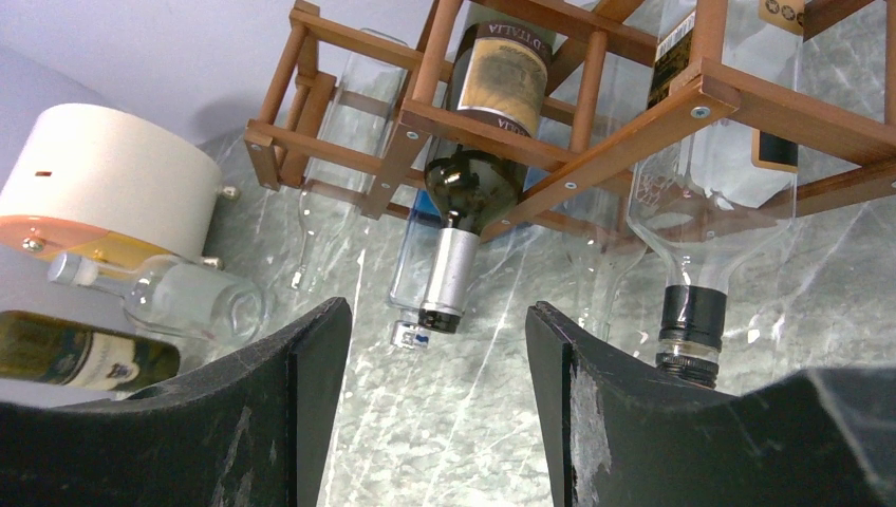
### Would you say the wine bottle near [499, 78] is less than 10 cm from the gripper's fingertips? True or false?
False.

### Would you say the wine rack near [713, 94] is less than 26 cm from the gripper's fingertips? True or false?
True.

